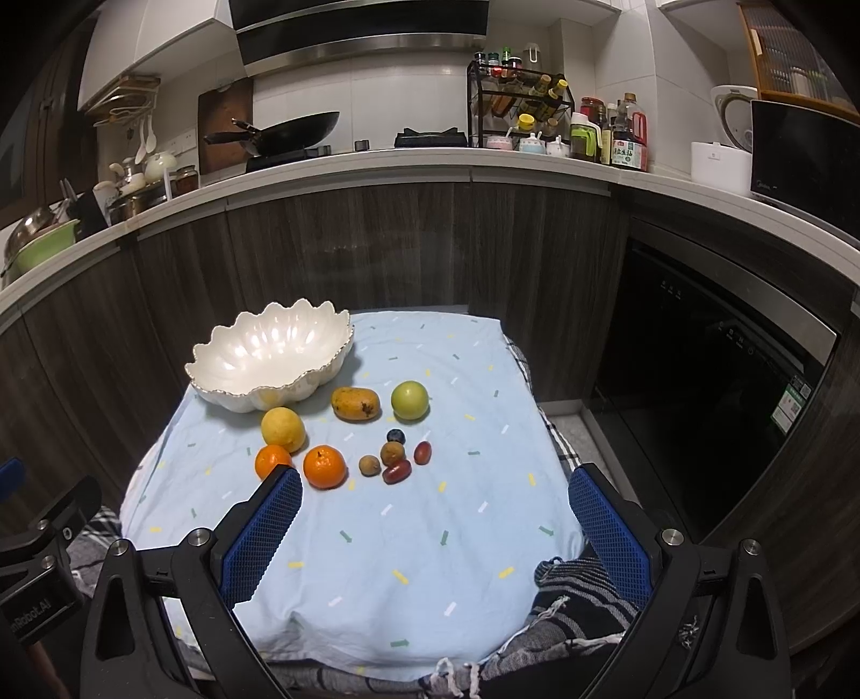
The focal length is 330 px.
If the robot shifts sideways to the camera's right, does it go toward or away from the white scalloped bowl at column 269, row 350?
away from
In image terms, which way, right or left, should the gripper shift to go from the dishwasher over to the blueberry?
left
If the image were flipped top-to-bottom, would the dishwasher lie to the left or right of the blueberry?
right
